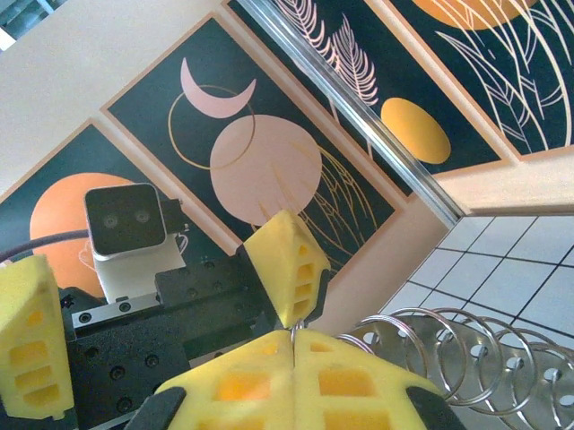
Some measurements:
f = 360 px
What's the distance to pixel (129, 193) from the camera position (mm)? Answer in JSON.
=> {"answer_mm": 221}
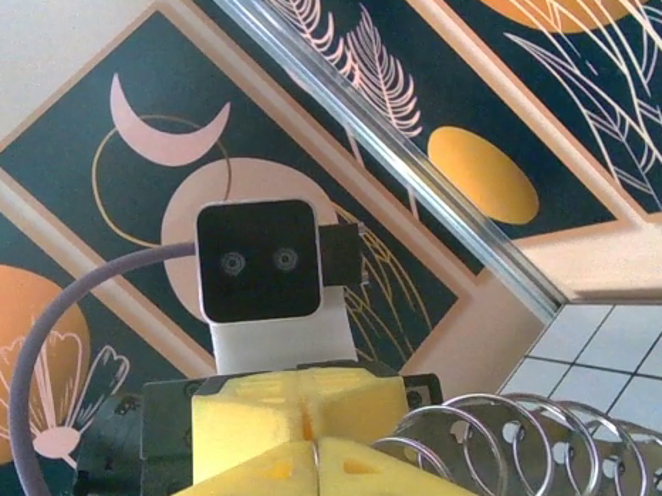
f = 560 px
What's the distance to pixel (293, 266) from the camera position (mm)? Answer in JSON.
=> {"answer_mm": 197}
